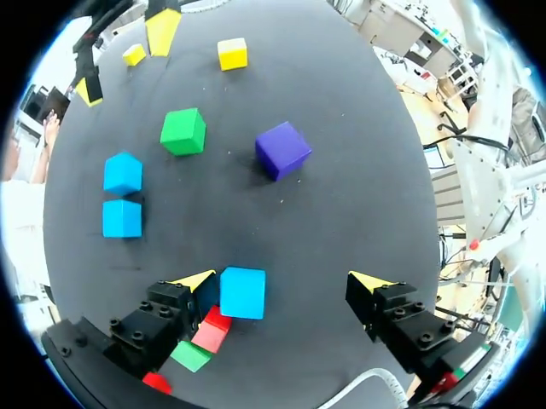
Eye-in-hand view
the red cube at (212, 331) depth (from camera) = 102 mm.
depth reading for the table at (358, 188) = 158 mm.
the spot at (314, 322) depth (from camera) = 138 mm.
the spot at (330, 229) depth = 150 mm.
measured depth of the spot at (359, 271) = 149 mm.
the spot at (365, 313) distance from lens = 76 mm.
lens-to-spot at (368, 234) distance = 154 mm.
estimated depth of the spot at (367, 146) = 166 mm.
